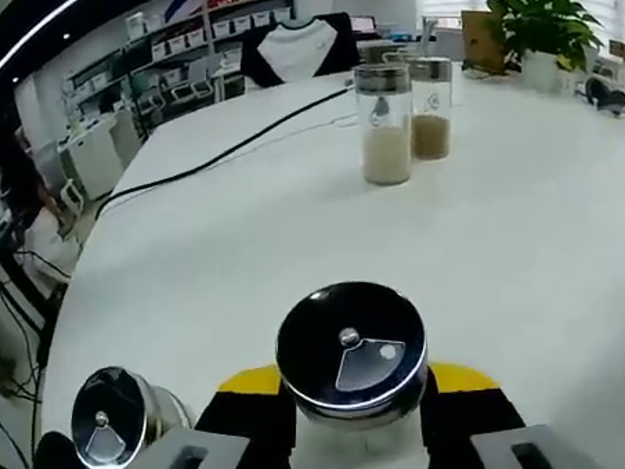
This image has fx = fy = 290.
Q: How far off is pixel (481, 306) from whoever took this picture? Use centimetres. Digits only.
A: 16.2
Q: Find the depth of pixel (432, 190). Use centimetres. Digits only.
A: 27.2
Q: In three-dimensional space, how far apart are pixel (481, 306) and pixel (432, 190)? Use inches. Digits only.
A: 5.7
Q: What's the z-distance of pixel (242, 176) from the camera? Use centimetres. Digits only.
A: 37.5
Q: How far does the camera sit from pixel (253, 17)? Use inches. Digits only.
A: 142.8
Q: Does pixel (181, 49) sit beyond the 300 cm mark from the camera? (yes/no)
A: yes
